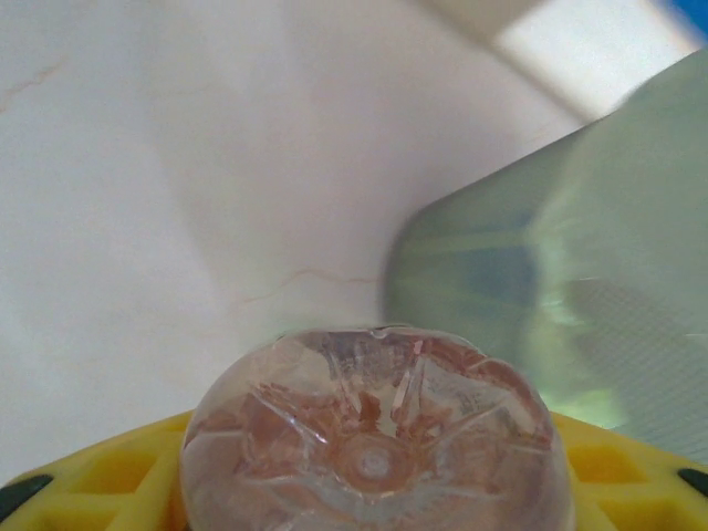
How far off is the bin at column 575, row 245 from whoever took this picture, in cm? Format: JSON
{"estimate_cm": 15.6}

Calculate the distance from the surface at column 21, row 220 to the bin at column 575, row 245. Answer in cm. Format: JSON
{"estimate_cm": 29.5}

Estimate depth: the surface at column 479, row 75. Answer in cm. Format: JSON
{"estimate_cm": 46.8}

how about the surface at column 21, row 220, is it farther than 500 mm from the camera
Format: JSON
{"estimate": false}

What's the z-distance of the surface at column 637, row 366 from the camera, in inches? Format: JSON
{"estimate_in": 6.5}

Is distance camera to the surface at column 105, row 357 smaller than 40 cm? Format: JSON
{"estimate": true}

